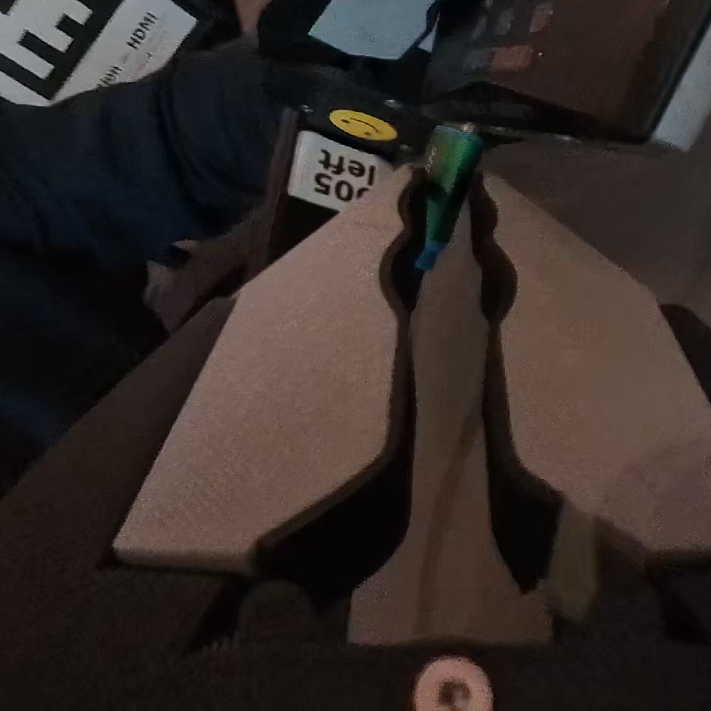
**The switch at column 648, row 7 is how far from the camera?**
Approx. 0.084 m.

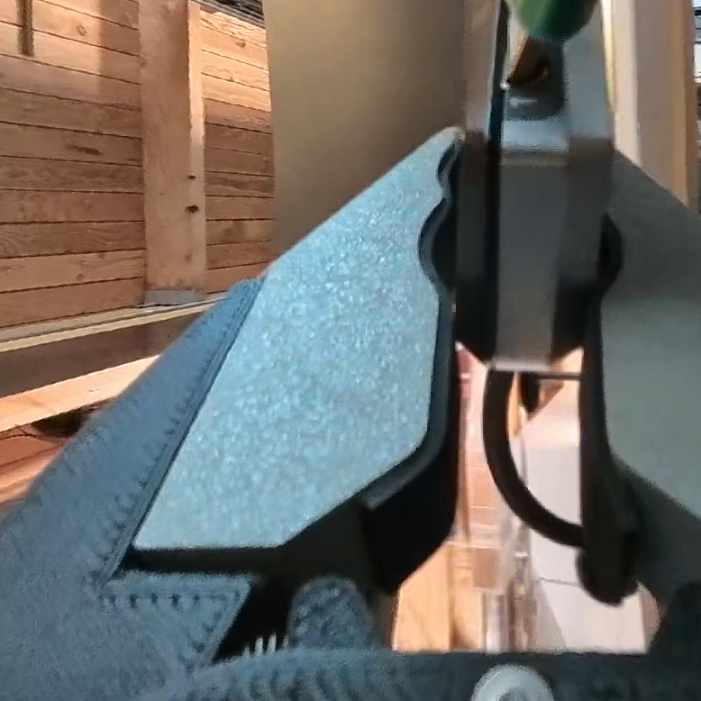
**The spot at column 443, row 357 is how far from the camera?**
Approx. 0.085 m.

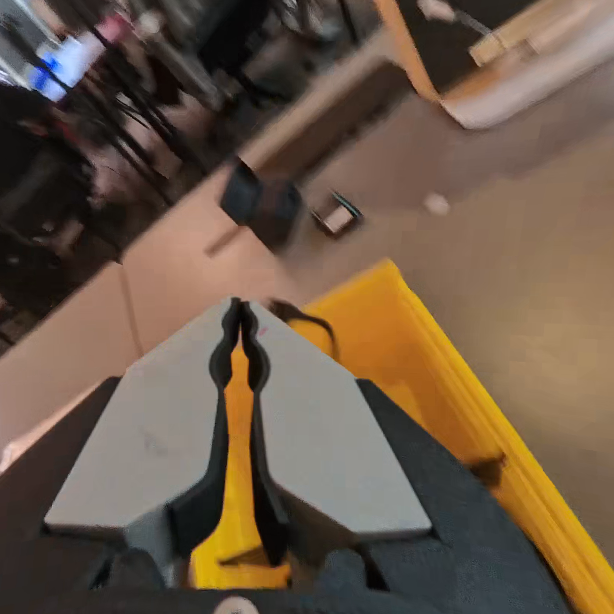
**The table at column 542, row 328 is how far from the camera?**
Approx. 0.356 m.

